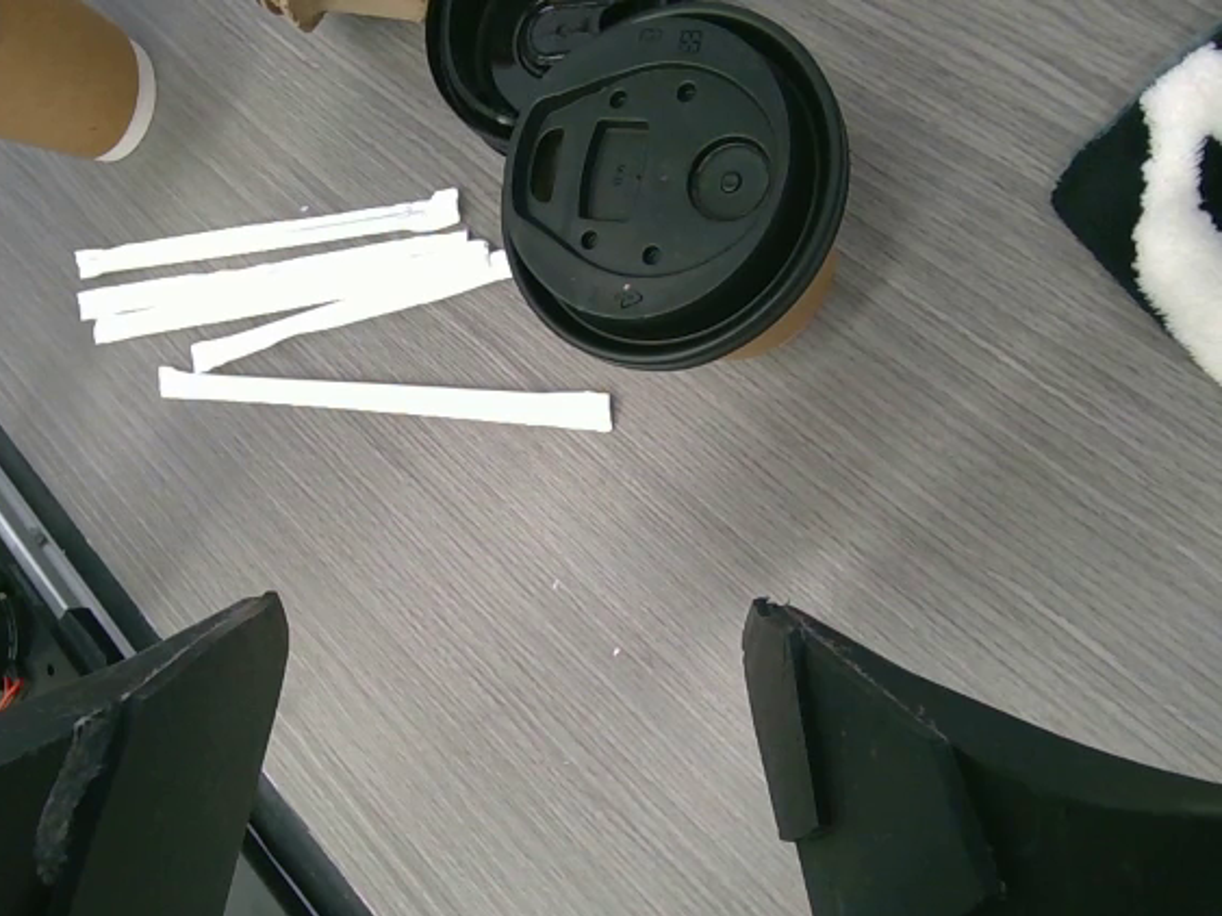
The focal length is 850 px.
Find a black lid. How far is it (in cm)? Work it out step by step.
Pixel: (673, 185)
Endpoints: (594, 43), (757, 335)
Size in the image = sqrt((757 - 594)^2 + (335 - 43)^2) = 334 px
Real size: about 8.1 cm
Depth = focal length * real size / size in the image = 850 * 8.1 / 334 = 20.6 cm
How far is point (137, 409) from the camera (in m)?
0.434
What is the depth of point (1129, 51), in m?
0.241
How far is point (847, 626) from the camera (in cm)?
28.2
